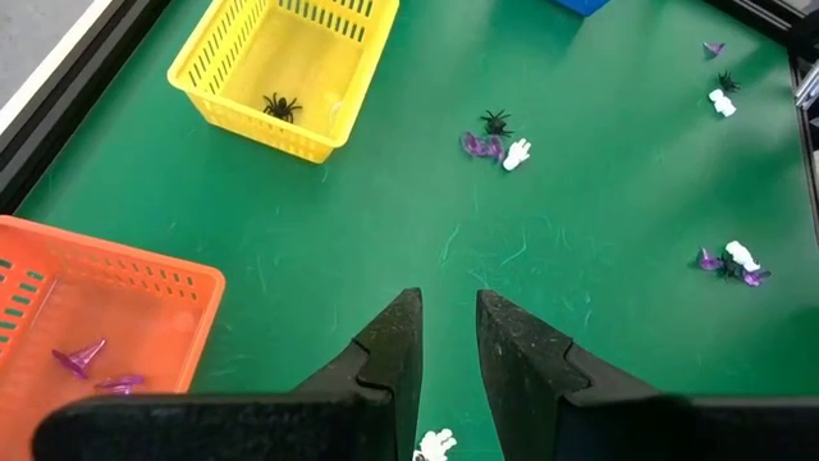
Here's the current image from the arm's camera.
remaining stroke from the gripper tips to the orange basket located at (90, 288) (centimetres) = 12.3
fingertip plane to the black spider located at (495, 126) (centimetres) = 30.2
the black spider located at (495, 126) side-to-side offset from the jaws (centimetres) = right 6.6
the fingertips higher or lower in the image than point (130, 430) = higher
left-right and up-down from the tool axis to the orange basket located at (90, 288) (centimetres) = left 20.4 and down 5.9
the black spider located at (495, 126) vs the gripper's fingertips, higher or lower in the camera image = higher
